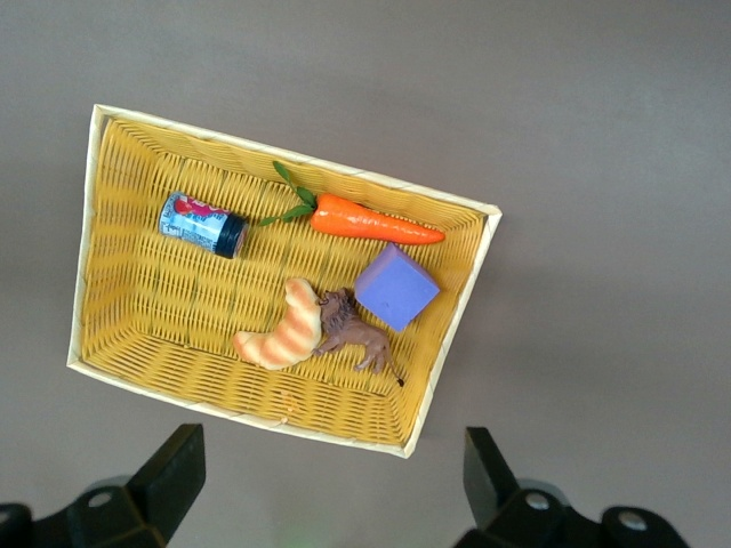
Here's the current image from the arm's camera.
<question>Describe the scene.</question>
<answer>A yellow woven basket with a pale rim sits on a plain grey surface. Inside it are a carrot, a purple-blue block, a brown toy lion, a croissant-shaped item and a small blue container with a dark lid. Two black gripper fingers show at the bottom of the view.</answer>
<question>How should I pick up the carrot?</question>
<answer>Grip it across the thick middle of its orange body, avoiding the leaves.</answer>
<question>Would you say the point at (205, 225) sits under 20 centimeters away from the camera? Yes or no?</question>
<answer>No.</answer>
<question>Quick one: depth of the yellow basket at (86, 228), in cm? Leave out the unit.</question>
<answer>42.6</answer>
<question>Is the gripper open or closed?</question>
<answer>The gripper is open, with its two fingers wide apart.</answer>
